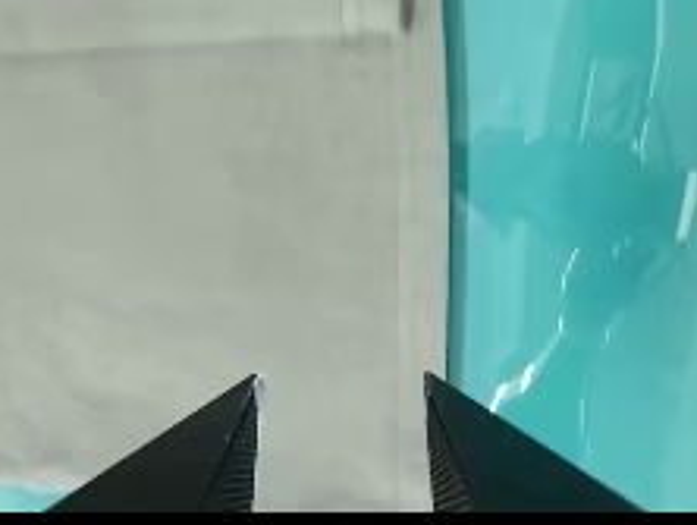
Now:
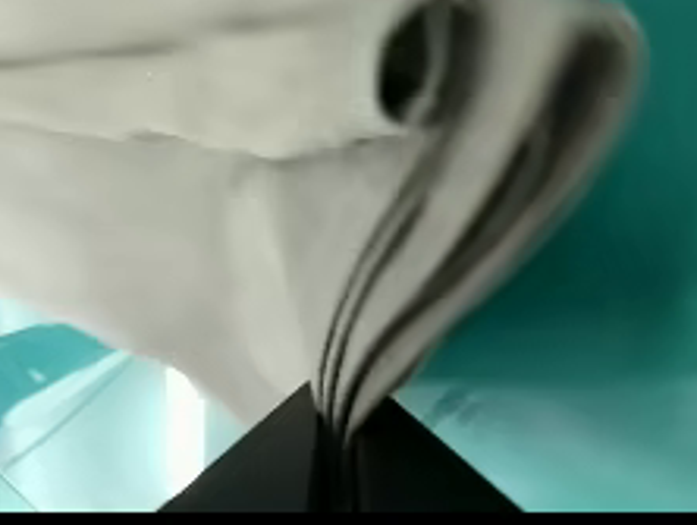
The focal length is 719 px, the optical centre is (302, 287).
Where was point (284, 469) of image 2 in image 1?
on the gripper
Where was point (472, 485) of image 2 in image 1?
on the gripper
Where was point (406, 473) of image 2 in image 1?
on the gripper
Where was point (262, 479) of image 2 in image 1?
on the gripper
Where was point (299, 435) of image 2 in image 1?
on the gripper
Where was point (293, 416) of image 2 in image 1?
on the gripper
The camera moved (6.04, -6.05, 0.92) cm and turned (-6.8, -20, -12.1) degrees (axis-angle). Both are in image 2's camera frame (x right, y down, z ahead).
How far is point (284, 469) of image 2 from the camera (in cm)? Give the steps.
In image 1: it moves with the camera, so can't triangulate
Depth ≈ 11.7 cm
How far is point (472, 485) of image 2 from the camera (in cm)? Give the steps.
In image 1: it moves with the camera, so can't triangulate
Depth ≈ 11.0 cm
